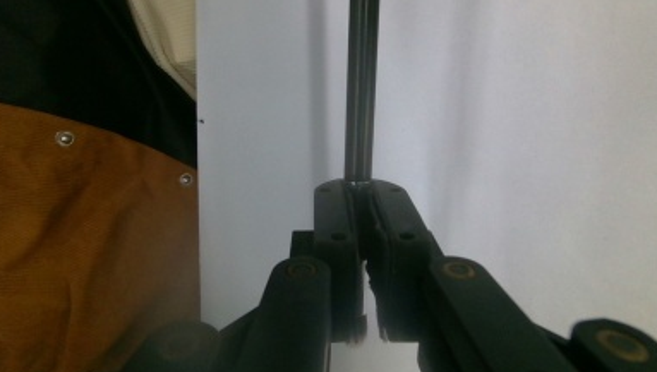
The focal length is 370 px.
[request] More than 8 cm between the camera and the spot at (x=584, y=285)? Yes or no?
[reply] Yes.
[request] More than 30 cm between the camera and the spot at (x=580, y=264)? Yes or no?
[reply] No.
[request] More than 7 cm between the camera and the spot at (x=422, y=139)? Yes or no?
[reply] Yes.
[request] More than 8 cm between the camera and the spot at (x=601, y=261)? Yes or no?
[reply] Yes.
